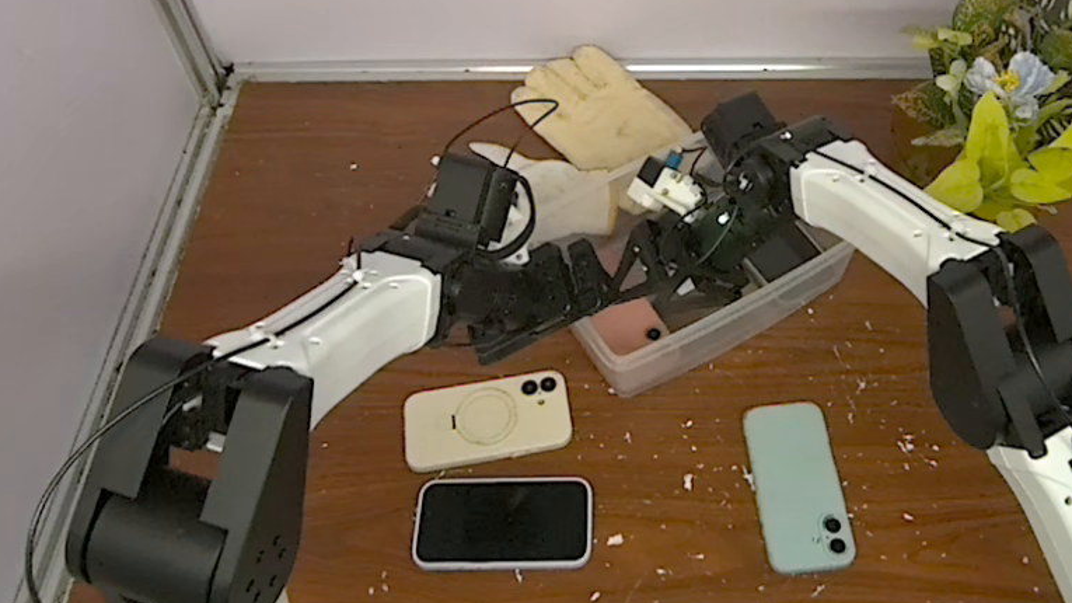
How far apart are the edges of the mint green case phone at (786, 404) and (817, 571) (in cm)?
14.8
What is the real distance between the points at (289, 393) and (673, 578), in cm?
48.1
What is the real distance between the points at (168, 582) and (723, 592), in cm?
50.2
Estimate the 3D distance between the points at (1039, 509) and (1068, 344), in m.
0.109
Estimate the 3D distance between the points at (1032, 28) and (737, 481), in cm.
51.1
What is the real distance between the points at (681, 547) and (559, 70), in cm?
57.9
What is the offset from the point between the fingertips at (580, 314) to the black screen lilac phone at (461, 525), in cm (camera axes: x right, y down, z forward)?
-10.2, 17.6, -5.5
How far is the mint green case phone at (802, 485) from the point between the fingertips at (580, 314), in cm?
25.0
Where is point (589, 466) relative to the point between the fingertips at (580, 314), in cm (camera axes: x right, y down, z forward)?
0.9, 13.4, -2.3
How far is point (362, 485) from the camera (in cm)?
91.8
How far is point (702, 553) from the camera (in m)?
0.870
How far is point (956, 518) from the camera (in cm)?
89.0
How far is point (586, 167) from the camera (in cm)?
113.0
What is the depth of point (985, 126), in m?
0.831
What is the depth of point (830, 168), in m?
0.775
